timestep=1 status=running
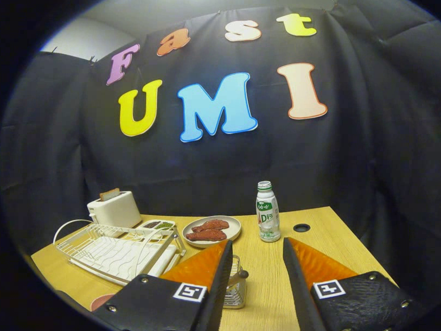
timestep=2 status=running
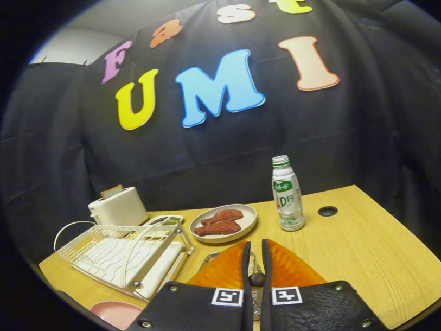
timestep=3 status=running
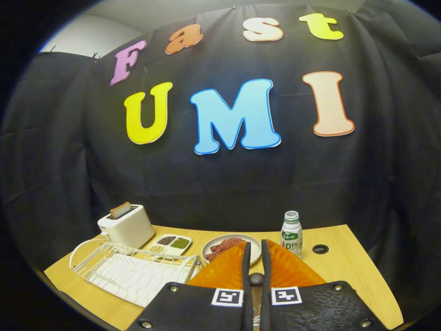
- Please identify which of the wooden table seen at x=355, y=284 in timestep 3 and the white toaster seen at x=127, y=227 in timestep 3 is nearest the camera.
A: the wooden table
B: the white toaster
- A: the wooden table
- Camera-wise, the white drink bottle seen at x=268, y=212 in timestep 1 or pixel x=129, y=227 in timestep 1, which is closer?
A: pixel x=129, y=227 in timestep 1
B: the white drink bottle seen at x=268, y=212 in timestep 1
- B: the white drink bottle seen at x=268, y=212 in timestep 1
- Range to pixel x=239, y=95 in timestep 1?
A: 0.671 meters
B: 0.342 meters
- A: 0.671 meters
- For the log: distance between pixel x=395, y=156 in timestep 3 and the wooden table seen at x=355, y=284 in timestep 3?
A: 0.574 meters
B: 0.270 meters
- A: 0.574 meters
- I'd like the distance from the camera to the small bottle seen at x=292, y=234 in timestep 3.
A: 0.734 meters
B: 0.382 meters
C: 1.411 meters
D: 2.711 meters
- B: 0.382 meters
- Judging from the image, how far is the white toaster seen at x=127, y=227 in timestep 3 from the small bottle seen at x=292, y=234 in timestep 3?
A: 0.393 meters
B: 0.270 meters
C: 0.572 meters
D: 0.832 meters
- C: 0.572 meters
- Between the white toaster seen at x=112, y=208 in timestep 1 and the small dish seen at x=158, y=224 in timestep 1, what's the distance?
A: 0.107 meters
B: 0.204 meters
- B: 0.204 meters
